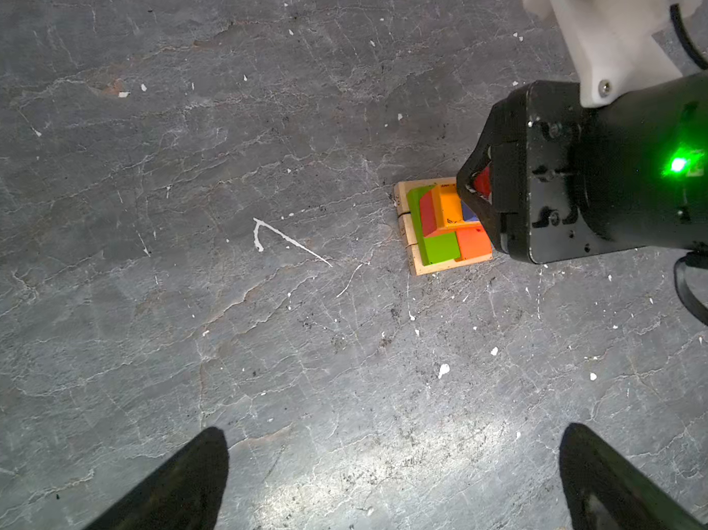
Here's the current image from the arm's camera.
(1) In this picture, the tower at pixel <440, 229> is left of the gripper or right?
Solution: right
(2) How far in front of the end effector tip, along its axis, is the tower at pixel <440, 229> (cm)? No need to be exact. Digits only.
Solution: 16
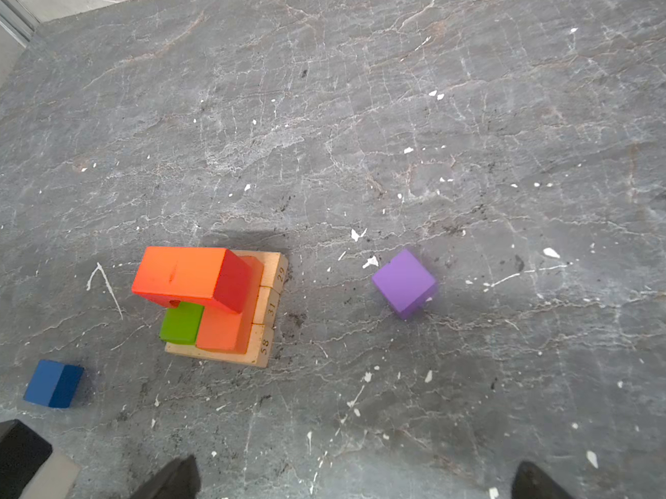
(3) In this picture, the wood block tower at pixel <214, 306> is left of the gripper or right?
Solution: left
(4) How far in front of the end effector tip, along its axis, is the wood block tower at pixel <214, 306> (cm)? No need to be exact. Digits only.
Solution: 11
